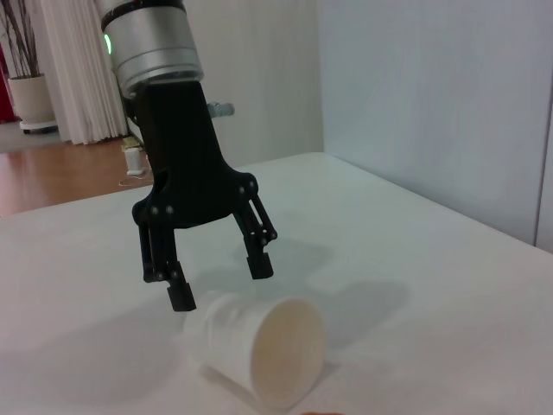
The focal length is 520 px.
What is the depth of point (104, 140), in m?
3.240
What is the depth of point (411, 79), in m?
0.624
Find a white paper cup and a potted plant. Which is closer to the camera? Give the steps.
White paper cup: pixel (265, 345), depth ≈ 33.6 cm
Potted plant: pixel (29, 90), depth ≈ 329.5 cm
Comparison: 33.6 < 329.5
Answer: white paper cup
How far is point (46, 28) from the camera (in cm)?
289.0
